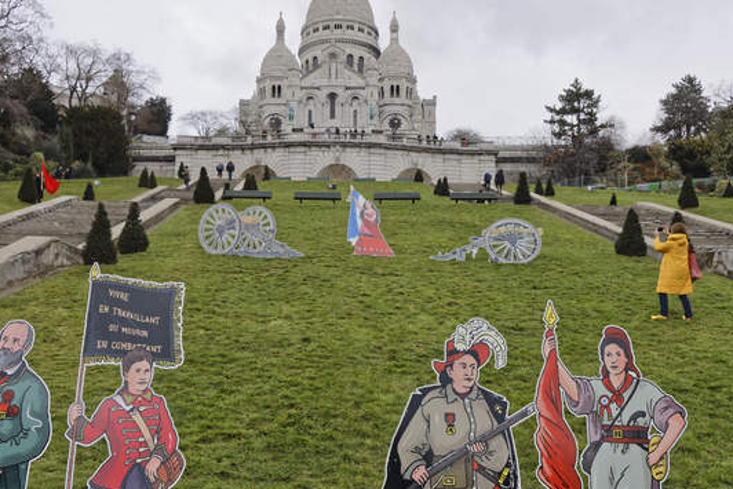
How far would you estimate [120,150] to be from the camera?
45.2 m

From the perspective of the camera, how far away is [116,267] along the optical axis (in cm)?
1404

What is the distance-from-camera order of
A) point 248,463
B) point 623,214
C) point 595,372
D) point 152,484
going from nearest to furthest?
point 152,484 < point 248,463 < point 595,372 < point 623,214

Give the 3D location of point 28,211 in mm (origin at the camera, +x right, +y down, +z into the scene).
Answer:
(-11739, -1146, 21106)

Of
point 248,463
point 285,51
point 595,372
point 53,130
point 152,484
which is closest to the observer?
point 152,484

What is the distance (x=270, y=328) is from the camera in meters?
9.98

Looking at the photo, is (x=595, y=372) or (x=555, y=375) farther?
(x=595, y=372)

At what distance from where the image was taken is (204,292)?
12.1m

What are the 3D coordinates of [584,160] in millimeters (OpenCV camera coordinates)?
(19936, -7668, 56755)

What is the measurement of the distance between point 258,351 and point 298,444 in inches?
108

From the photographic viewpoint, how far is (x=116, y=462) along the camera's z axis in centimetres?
393

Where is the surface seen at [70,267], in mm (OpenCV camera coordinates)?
(-7012, 556, 14421)

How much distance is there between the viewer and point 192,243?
17546 millimetres

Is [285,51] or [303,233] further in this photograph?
[285,51]

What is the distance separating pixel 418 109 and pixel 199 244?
64.4 m

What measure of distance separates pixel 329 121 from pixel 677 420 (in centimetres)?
6477

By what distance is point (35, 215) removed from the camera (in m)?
21.4

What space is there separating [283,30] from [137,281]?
8070 centimetres

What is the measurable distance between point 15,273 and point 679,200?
2456cm

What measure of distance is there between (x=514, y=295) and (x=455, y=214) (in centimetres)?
1224

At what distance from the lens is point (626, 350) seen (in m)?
4.27

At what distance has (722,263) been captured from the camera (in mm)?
14906

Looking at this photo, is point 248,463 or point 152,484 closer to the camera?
point 152,484
